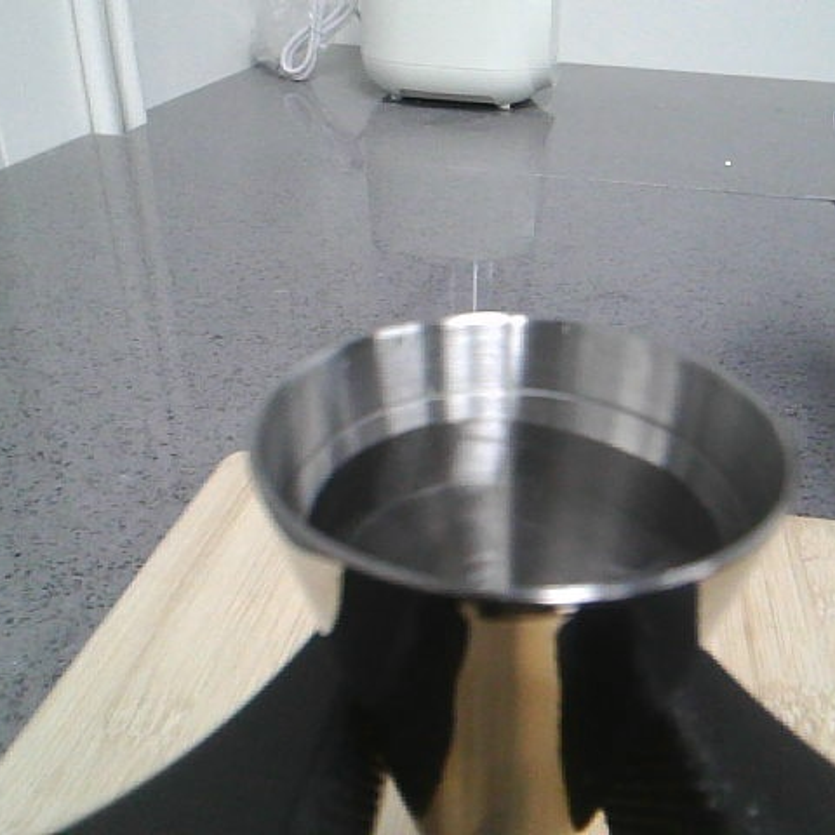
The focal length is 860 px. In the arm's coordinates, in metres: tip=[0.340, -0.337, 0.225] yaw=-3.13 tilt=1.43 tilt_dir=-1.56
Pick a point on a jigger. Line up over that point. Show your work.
Jigger: at (526, 487)
Spot straight below the gripper: (499, 626)
Error right in the picture ≈ 0.003 m
Error up in the picture ≈ -0.004 m
Picture right, in the arm's axes = (cos(yaw), sin(yaw)) = (cos(-3.13), sin(-3.13)) = (-1.000, -0.012)
Picture up, in the arm's axes = (-sin(yaw), cos(yaw)) = (0.012, -1.000)
Move = error right × picture right + error up × picture up = 0.003 × (-1.000, -0.012) + (-0.004) × (0.012, -1.000) = (-0.003, 0.004) m
Goal = tip + move = (0.340, -0.337) + (-0.003, 0.004) = (0.337, -0.333) m
Distance to move = √((-0.003)² + 0.004²) = 0.005 m
Lined up before the move (within 0.02 m)? 0.005 < 0.02, so yes
